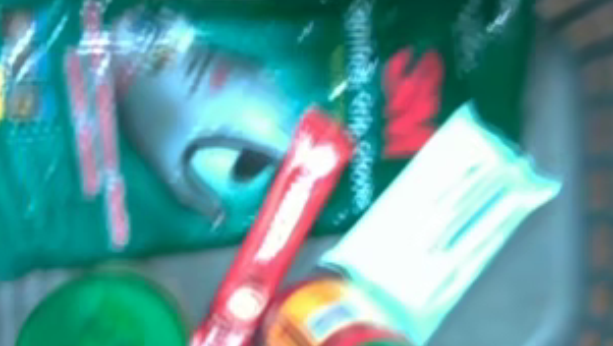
[request] camera to the spot at x=447, y=58 distance pls
[reply] 360 mm.
[request] Report the depth value at the spot at x=145, y=231.
[reply] 345 mm.
[request] Looking at this photo, is the spot at x=72, y=312 or the spot at x=288, y=68 farther from where the picture was taken?
[reply] The spot at x=288, y=68.
[request] What is the depth value of the spot at x=449, y=41?
[reply] 359 mm.
[request] The spot at x=37, y=114 is how far from the camera?
[reply] 319 mm.
[request] So how far is the spot at x=449, y=41 from the spot at x=288, y=68?
[reply] 91 mm.
[request] how far is it the spot at x=72, y=312 to the spot at x=186, y=169
[reply] 93 mm.
